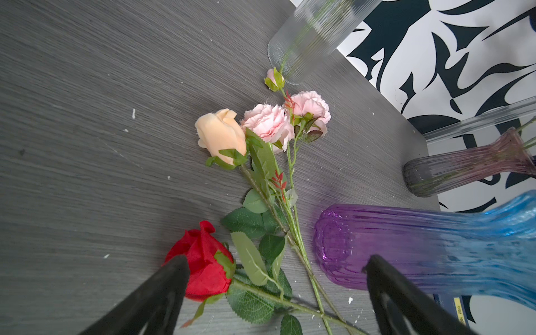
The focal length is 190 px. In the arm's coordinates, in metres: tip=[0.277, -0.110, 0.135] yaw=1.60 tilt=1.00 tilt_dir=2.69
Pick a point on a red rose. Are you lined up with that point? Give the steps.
Red rose: at (209, 283)
Where the gripper would land if lowered straight down: (217, 257)
Offset right in the image ≈ -0.003 m
Offset up in the image ≈ -0.017 m
Image right, in the arm's axes = (cos(yaw), sin(yaw)) = (cos(1.60), sin(1.60)) = (-0.029, 1.000)
Image up, in the arm's axes = (-sin(yaw), cos(yaw)) = (-1.000, -0.029)
Move = offset right × image right + offset up × image up = -0.003 × (-0.029, 1.000) + (-0.017) × (-1.000, -0.029) = (0.017, -0.003) m
Goal = tip + move = (0.277, -0.110) + (0.017, -0.003) = (0.294, -0.113) m
Length of the move = √(0.017² + (-0.003)²) = 0.017 m
Lined up (within 0.02 m)? 0.017 < 0.02, so yes
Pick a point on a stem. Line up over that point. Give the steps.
Stem: at (241, 285)
Where the gripper would land if lowered straight down: (217, 257)
Offset right in the image ≈ 0.034 m
Offset up in the image ≈ -0.025 m
Image right, in the arm's axes = (cos(yaw), sin(yaw)) = (cos(1.60), sin(1.60)) = (-0.029, 1.000)
Image up, in the arm's axes = (-sin(yaw), cos(yaw)) = (-1.000, -0.029)
Move = offset right × image right + offset up × image up = 0.034 × (-0.029, 1.000) + (-0.025) × (-1.000, -0.029) = (0.024, 0.035) m
Goal = tip + move = (0.277, -0.110) + (0.024, 0.035) = (0.301, -0.075) m
Length of the move = √(0.024² + 0.035²) = 0.042 m
Lined up before moving (within 0.02 m)? 0.042 ≥ 0.02, so no
